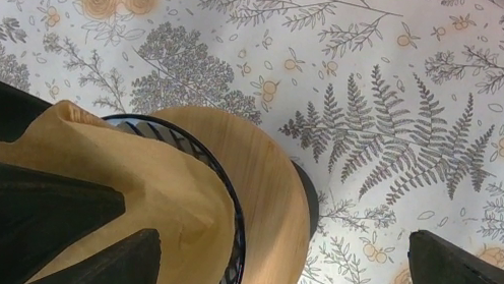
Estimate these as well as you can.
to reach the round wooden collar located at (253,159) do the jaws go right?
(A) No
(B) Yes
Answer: (A) No
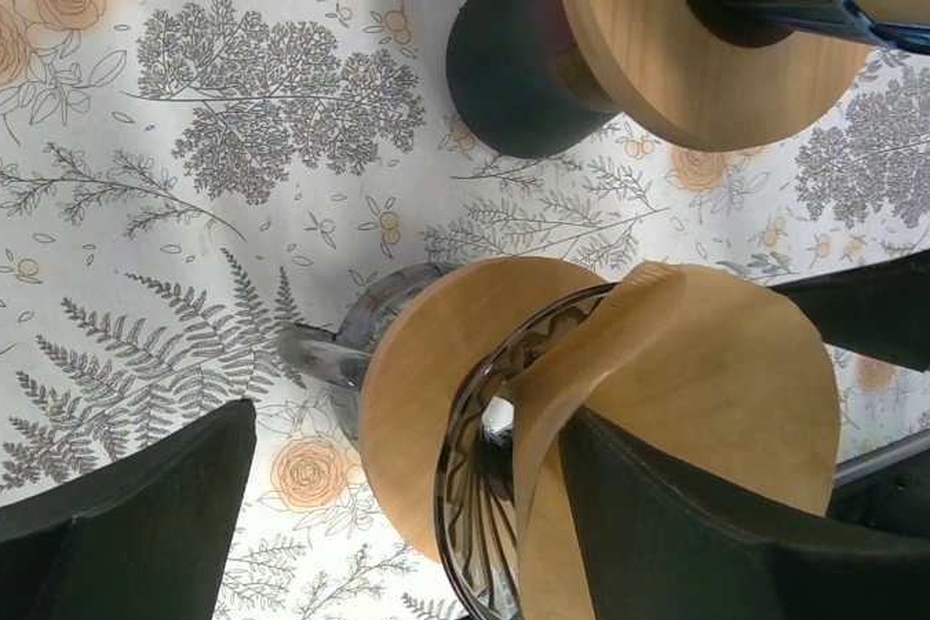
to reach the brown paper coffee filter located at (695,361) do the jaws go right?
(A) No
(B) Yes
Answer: (B) Yes
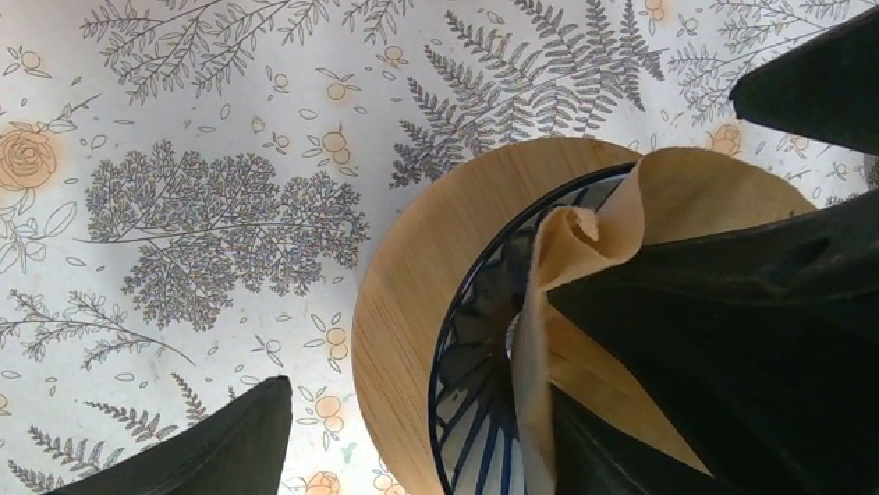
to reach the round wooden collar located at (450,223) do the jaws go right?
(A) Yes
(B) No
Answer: (A) Yes
